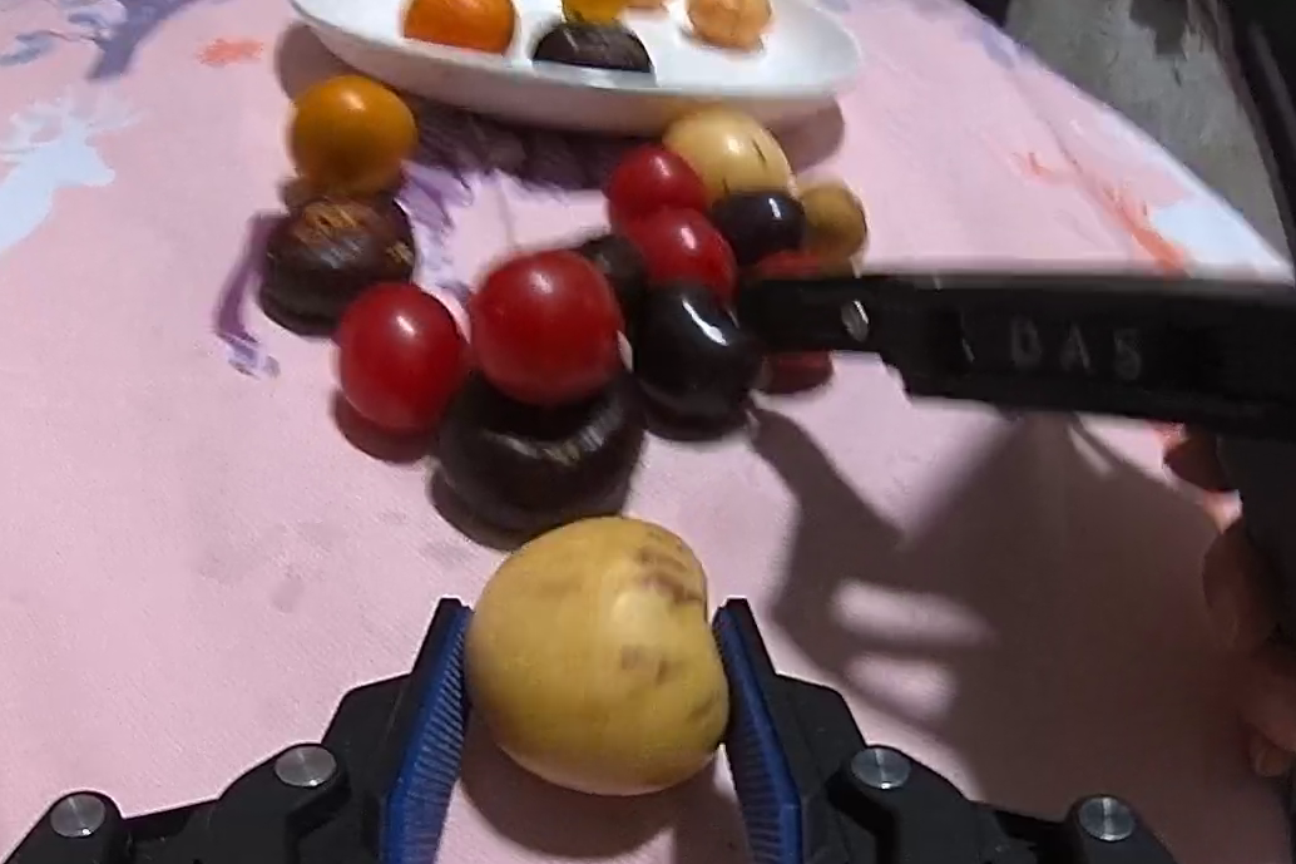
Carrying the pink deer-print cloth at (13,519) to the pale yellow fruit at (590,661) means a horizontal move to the right in the frame.
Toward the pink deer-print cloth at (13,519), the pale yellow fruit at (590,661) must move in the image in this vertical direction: up.
